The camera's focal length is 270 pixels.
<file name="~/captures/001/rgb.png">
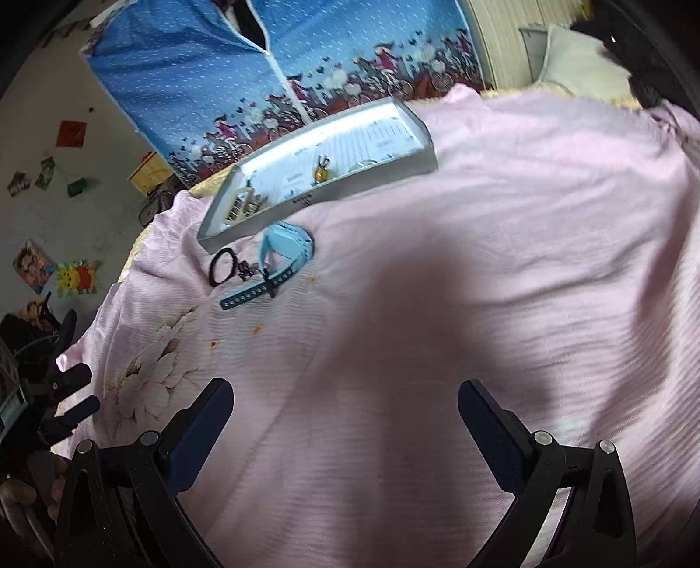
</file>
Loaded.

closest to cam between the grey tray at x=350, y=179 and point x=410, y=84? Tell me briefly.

The grey tray at x=350, y=179 is in front.

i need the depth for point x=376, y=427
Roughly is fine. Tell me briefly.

137 mm.

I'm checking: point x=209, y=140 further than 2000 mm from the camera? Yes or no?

No

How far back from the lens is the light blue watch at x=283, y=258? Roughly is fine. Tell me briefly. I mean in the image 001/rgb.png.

Roughly 279 mm from the viewpoint.

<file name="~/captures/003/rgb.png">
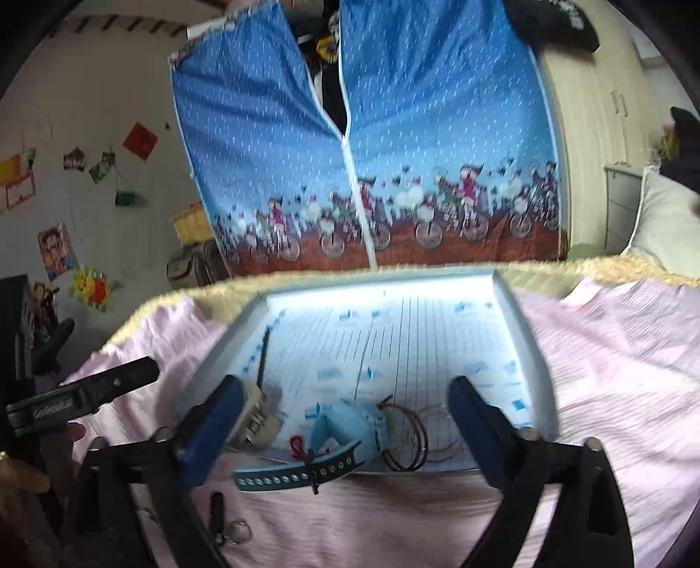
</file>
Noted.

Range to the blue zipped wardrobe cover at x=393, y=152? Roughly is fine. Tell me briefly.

Somewhere near 784 mm.

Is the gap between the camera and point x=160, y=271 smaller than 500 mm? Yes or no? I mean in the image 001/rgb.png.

Yes

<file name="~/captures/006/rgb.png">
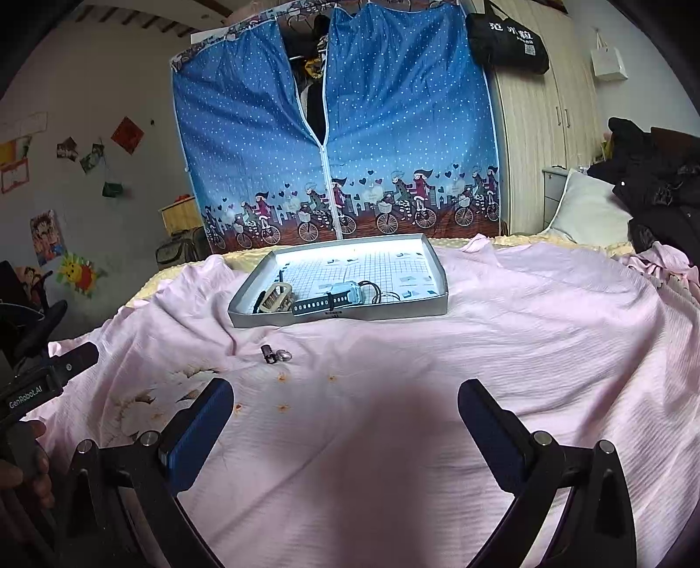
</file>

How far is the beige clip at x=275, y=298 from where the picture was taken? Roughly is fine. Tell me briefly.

Roughly 420 mm from the viewpoint.

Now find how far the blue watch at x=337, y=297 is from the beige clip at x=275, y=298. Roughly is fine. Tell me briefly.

Straight line: 118 mm.

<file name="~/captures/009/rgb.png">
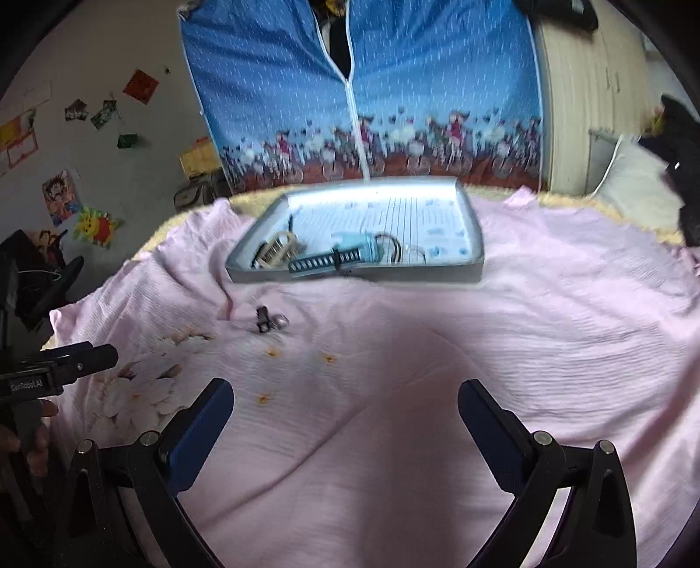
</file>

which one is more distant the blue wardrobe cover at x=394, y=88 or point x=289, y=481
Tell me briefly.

The blue wardrobe cover at x=394, y=88 is further away.

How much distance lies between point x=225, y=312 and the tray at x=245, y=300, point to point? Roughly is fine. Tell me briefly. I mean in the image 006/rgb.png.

It comes to 45 mm.

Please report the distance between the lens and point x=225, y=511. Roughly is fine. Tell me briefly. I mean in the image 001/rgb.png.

132 mm from the camera.

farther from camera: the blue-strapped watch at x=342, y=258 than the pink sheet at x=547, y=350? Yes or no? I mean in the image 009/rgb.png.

Yes

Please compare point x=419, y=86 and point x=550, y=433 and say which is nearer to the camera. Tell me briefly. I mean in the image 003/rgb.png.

The closer one is point x=550, y=433.

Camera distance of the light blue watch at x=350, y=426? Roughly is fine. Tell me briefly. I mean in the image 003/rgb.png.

172 mm.

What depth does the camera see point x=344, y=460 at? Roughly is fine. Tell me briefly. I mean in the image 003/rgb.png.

Approximately 145 mm.

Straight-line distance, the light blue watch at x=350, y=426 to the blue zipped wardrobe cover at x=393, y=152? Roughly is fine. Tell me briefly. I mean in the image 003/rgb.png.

I get 862 mm.

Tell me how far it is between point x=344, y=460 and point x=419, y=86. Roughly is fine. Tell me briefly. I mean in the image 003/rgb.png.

My estimate is 997 mm.

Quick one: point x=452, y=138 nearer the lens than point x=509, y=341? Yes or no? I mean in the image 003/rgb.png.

No

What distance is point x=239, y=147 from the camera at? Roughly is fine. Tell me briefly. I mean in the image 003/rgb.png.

Approximately 914 mm.

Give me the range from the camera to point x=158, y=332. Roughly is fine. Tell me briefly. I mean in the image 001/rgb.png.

About 286 mm from the camera.

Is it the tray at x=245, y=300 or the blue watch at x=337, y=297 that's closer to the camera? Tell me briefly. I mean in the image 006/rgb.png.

The blue watch, I think.

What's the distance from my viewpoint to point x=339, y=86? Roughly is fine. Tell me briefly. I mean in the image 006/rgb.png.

870 mm or so.

